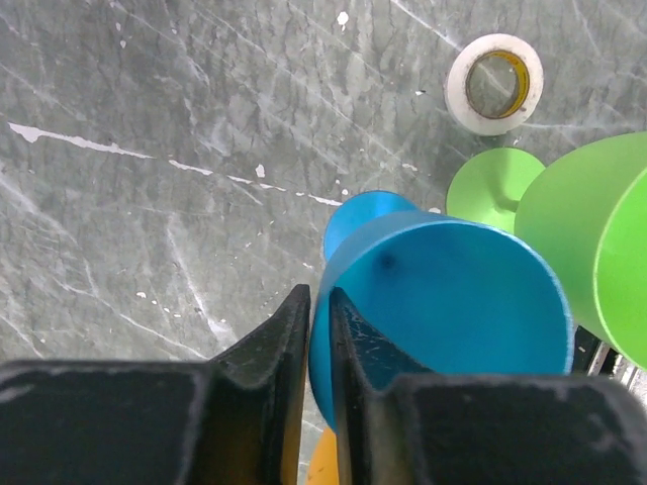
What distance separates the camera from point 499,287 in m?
0.147

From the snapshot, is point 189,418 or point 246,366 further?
point 246,366

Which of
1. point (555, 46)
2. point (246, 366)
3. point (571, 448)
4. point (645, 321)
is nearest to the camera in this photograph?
point (571, 448)

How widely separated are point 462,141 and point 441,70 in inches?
1.92

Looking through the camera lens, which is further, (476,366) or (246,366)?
(476,366)

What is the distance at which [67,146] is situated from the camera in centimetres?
27.2

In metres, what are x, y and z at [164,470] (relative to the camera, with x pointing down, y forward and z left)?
(0.019, 0.034, 0.014)

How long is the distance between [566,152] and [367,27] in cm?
15.8

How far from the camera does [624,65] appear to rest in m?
0.256

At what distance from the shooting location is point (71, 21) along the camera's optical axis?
256 millimetres

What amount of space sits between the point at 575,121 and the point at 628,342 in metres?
0.186

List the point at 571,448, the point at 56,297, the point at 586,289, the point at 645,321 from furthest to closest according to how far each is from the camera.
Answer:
1. the point at 56,297
2. the point at 645,321
3. the point at 586,289
4. the point at 571,448

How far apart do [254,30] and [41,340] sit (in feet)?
0.911

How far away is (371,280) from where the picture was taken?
19.2cm

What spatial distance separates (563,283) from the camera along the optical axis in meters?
0.134

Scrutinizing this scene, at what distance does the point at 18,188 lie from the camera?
27.9cm

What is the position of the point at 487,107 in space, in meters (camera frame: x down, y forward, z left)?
(-0.092, 0.262, -0.110)

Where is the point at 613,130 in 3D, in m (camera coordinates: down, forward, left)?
(-0.077, 0.264, -0.196)

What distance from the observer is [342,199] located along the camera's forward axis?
0.277 m

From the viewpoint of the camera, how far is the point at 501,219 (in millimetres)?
272

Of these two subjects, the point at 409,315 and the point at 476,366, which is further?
the point at 409,315

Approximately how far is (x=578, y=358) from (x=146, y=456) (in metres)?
0.349

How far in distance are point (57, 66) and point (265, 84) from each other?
0.140 metres
